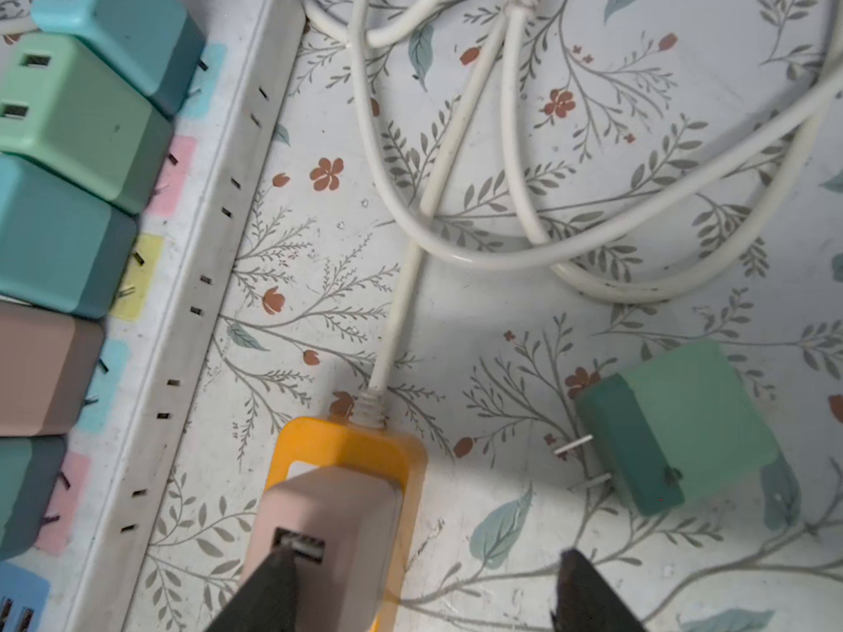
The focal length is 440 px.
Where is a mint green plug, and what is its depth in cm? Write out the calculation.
Location: (69, 118)
Edges: (57, 173), (109, 67)
Apparent size = √((109 − 57)² + (173 − 67)²) = 118 px
Physical size ≈ 4.0 cm
Depth = focal length × physical size ÷ apparent size = 440 × 4.0 ÷ 118 = 14.9 cm
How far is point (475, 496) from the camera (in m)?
0.168
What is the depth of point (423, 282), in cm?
18.9
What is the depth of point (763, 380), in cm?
15.9
